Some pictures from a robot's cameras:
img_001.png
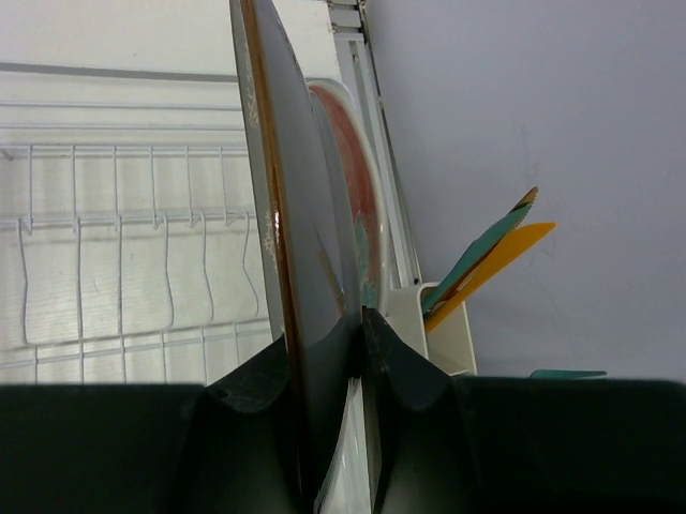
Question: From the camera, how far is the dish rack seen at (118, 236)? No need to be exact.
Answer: 36 cm

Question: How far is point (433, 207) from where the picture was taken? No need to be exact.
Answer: 45 cm

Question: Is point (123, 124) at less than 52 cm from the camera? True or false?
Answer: True

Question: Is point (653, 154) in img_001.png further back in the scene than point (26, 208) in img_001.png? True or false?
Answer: False

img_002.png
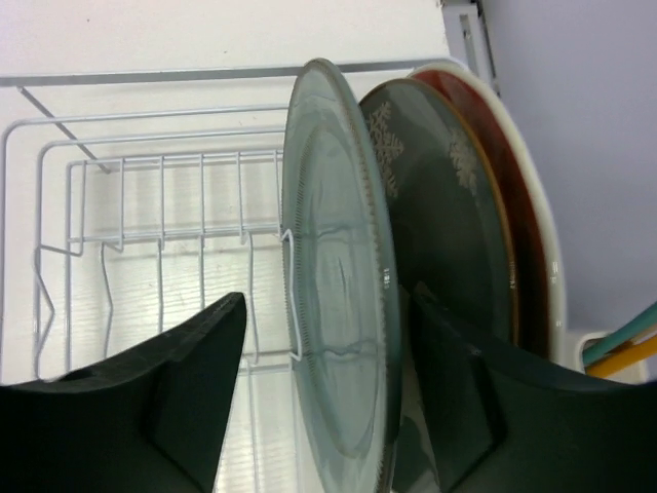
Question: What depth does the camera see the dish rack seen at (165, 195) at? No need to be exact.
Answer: 34 cm

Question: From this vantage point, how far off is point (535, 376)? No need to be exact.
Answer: 7 cm

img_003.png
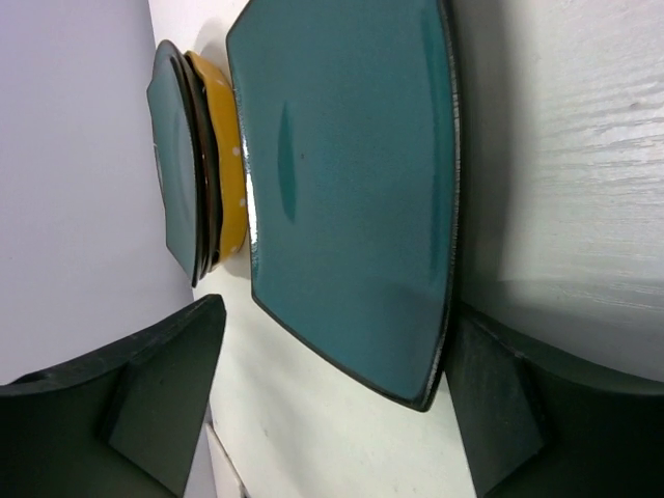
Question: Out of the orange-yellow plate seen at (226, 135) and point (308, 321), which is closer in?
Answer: Point (308, 321)

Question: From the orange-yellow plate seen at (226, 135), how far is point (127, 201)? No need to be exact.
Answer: 40 cm

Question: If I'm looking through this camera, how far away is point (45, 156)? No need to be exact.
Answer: 56 cm

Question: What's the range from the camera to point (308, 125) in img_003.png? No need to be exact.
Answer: 18 cm

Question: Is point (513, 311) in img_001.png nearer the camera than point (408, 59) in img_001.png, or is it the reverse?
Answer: Point (513, 311) in img_001.png

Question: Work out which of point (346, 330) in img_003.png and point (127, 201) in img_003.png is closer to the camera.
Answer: Point (346, 330) in img_003.png

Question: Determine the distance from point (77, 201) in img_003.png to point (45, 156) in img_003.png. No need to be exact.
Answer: 7 cm

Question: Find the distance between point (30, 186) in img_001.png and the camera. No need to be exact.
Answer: 35 cm

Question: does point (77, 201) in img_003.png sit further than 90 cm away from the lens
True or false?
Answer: False

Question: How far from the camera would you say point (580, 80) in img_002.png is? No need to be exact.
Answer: 31 cm

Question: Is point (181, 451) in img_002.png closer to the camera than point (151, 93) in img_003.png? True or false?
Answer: True

